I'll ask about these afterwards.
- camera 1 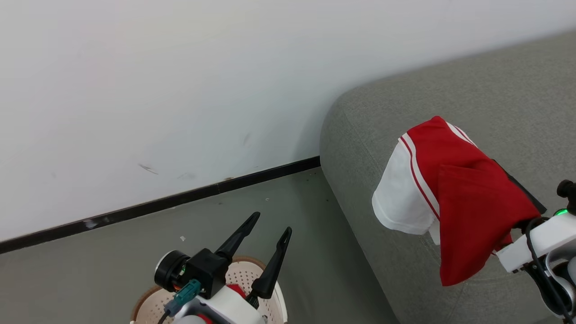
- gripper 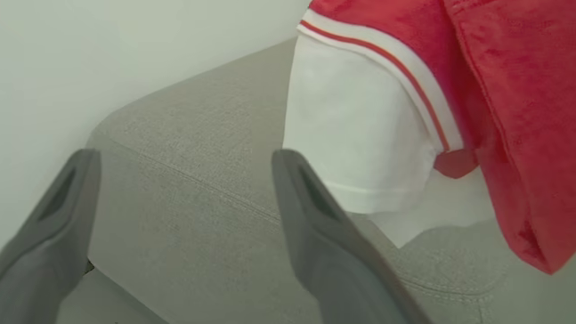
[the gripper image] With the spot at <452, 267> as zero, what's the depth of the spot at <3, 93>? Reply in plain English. The gap is 8.5 cm.
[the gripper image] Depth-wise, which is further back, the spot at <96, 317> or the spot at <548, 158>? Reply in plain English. The spot at <96, 317>, by depth.
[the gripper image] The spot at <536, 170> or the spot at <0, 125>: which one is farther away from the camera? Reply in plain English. The spot at <0, 125> is more distant.
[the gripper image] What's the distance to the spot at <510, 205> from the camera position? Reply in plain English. 28.9 cm from the camera.
